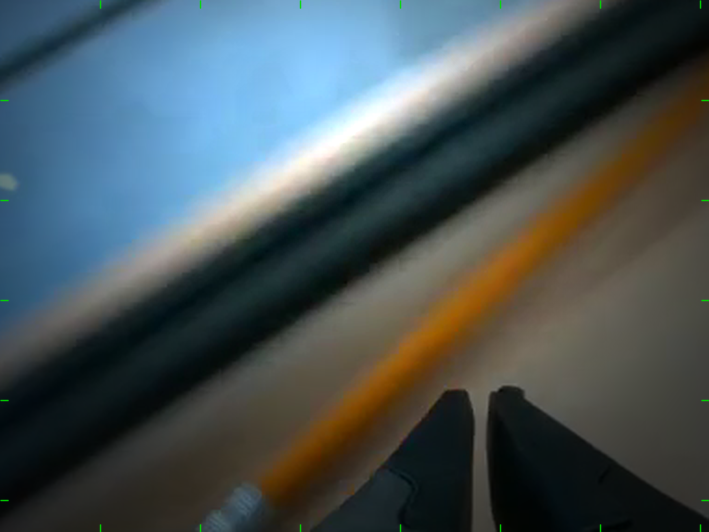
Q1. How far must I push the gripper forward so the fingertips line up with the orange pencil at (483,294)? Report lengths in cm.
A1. 3.0 cm.

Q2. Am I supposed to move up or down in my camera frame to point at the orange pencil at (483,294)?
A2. Up.

